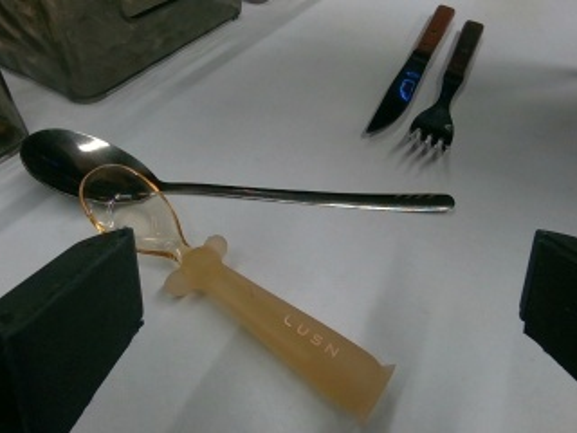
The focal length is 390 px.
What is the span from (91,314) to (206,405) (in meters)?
0.064

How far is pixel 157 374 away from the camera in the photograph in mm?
124

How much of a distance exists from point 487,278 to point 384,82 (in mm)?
149

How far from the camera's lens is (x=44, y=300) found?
0.061 m

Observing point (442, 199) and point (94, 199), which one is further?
point (442, 199)

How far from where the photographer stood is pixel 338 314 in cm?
14.5

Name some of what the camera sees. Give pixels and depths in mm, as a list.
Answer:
- knife (412, 74): 255 mm
- amber plastic spoon (247, 305): 130 mm
- fork (448, 89): 249 mm
- metal spoon (211, 190): 175 mm

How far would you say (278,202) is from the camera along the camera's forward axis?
0.176 m

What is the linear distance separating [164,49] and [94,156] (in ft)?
0.341

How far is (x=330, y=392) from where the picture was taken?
11.5 centimetres

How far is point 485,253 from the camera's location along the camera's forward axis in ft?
0.564

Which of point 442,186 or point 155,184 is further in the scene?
point 442,186

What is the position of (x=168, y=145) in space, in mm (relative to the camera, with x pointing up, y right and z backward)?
(35, -58, -191)

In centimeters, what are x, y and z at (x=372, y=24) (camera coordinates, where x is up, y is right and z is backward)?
(15.4, 6.7, -31.1)

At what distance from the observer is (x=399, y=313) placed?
148 mm

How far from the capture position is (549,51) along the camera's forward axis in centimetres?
31.7

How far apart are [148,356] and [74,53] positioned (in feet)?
0.471

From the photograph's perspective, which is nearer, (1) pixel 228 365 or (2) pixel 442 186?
(1) pixel 228 365
